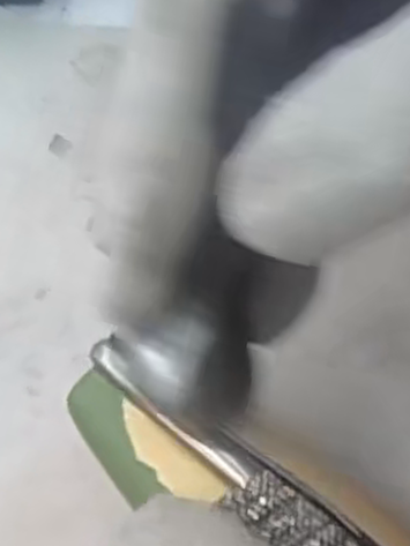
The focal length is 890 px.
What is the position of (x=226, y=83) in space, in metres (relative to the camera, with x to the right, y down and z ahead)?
(0.004, -0.034, 0.159)

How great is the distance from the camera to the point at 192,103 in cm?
15.8

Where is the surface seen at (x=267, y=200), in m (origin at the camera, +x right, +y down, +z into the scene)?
(0.010, -0.012, 0.141)

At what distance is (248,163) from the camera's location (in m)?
0.14

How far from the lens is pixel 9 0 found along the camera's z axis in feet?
1.12

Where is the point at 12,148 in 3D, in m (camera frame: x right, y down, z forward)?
(-0.065, -0.043, 0.306)

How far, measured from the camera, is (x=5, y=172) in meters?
0.30

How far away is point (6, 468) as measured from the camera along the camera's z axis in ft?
0.86

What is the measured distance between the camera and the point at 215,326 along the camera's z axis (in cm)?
17.8

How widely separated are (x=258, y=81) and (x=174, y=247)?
34 mm

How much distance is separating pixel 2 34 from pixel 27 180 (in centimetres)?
6.9

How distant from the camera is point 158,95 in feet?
0.52

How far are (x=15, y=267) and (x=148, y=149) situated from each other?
0.468 ft

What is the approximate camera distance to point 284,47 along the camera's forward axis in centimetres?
16.0

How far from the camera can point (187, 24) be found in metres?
0.16

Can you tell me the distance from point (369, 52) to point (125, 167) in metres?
0.05

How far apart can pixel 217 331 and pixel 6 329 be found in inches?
4.81

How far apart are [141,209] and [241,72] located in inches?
1.21
